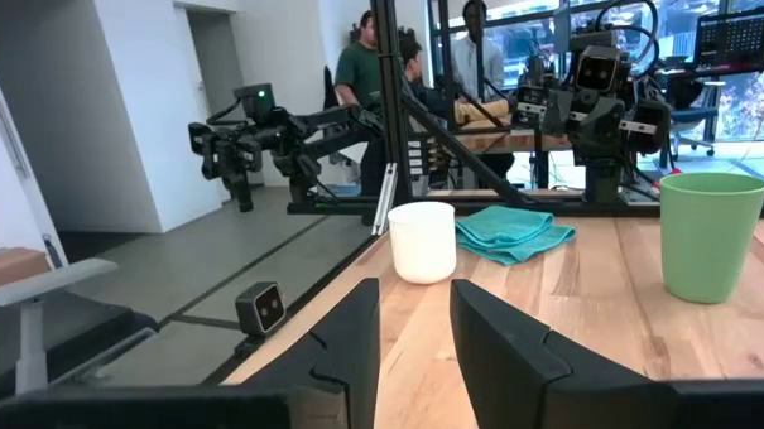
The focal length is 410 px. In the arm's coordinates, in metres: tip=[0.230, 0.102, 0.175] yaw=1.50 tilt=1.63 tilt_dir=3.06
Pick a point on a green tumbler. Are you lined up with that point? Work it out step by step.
Green tumbler: pixel (711, 202)
Where the gripper would land if it went straight down: below the image
Gap right in the image ≈ 0.292 m
Gap up in the image ≈ 0.276 m
Image right, in the arm's axes = (cos(yaw), sin(yaw)) = (cos(1.50), sin(1.50)) = (0.071, 0.997)
Image up, in the arm's axes = (-sin(yaw), cos(yaw)) = (-0.997, 0.071)
Move = gap right × image right + gap up × image up = 0.292 × (0.071, 0.997) + 0.276 × (-0.997, 0.071) = (-0.254, 0.311) m
Target = tip + move = (0.230, 0.102) + (-0.254, 0.311) = (-0.024, 0.413) m
Length of the move = √((-0.254)² + 0.311²) = 0.402 m
Lined up (within 0.02 m)? 0.402 ≥ 0.02, so no
